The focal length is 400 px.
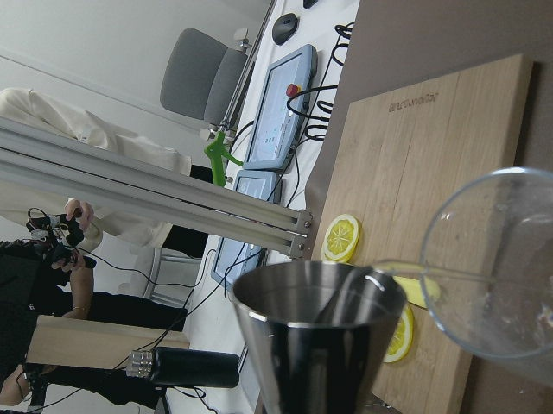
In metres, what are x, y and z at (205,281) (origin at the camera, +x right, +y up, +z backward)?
(-0.210, -0.212, -1.178)

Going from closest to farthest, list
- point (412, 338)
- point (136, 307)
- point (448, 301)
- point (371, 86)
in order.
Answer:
point (448, 301), point (412, 338), point (371, 86), point (136, 307)

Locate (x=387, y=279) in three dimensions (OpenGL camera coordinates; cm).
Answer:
(5.3, -3.4, -19.4)

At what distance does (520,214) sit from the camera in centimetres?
15.3

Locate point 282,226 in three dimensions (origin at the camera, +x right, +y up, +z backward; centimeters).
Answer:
(0.7, -2.4, -55.8)

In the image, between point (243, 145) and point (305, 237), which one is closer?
point (305, 237)

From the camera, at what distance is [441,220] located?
0.501 ft

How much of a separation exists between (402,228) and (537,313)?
9.34 inches

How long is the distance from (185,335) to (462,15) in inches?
41.79

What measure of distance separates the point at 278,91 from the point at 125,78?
1622 millimetres

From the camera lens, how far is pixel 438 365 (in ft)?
1.096

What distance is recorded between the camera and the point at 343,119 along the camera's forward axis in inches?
22.97

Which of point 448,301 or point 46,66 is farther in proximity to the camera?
point 46,66

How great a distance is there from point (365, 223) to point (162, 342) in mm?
855

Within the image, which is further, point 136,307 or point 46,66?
point 46,66

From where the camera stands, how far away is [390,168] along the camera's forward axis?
448mm

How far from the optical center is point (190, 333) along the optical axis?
117.1cm

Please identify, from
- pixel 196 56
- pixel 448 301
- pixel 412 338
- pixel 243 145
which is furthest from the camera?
pixel 196 56

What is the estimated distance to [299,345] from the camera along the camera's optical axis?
0.158 metres

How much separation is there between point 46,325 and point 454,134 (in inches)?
40.64

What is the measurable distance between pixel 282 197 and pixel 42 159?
539 mm

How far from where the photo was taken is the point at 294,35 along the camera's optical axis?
3.573 ft

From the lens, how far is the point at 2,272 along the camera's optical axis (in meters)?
0.941
